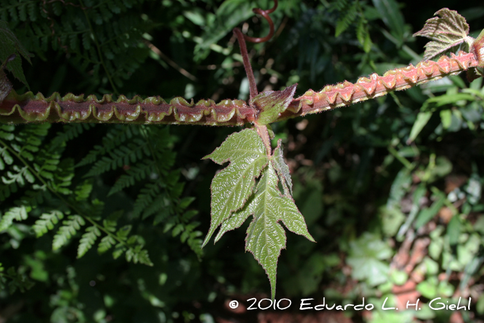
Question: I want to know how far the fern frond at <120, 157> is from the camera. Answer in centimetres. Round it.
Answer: 22 cm

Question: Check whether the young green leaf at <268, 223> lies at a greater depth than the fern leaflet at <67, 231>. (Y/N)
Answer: N

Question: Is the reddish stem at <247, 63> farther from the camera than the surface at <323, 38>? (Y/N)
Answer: N

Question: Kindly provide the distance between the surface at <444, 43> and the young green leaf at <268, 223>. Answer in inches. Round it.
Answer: 4 in

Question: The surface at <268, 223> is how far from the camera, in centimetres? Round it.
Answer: 16 cm

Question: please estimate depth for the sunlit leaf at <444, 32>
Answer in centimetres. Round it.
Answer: 18 cm

